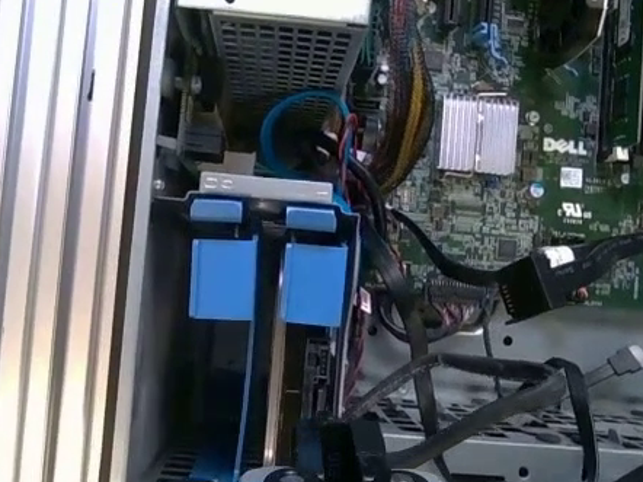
Q: I need to know if the disk at column 285, row 373 is closer than 9 cm to the camera. (yes/no)
A: No.
Q: The connector at column 534, row 283 vs the point at column 42, row 50: is the first one nearer the camera? (yes/no)
A: Yes.
Q: What is the distance between the camera and the point at column 377, row 471? (in cm)
A: 12
Q: Which would the camera see as farther away: the point at column 605, row 469 or the point at column 392, row 342?
A: point at column 392, row 342
Q: Who's farther from the camera here, the point at column 246, row 104 or the point at column 365, row 353?
A: point at column 365, row 353
